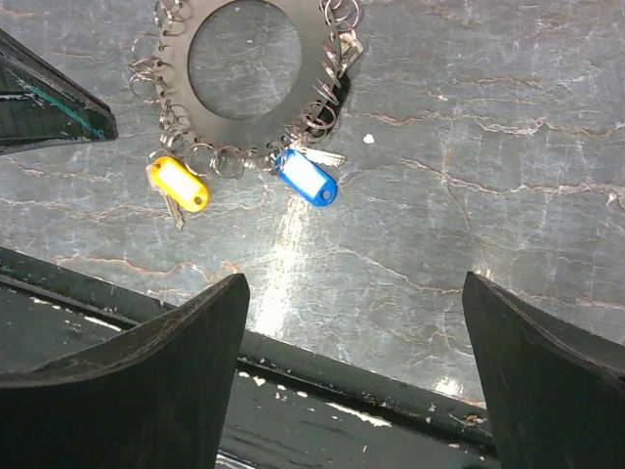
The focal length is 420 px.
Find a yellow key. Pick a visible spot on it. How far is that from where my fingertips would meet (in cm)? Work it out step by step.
Where the fingertips would meet: at (354, 285), depth ~ 14.9 cm
Yellow key: at (174, 180), depth ~ 30.0 cm
Ahead = object depth - fingertip depth = 30.0 - 14.9 = 15.1 cm
Right of the fingertips ~ -13.1 cm
Down from the fingertips ~ -5.7 cm
Total distance = sqrt(ahead**2 + right**2 + down**2) = sqrt(15.1**2 + (-13.1)**2 + (-5.7)**2) = 20.8 cm
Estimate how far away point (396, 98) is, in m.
0.28
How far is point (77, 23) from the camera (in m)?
0.32
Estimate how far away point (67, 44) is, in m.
0.32
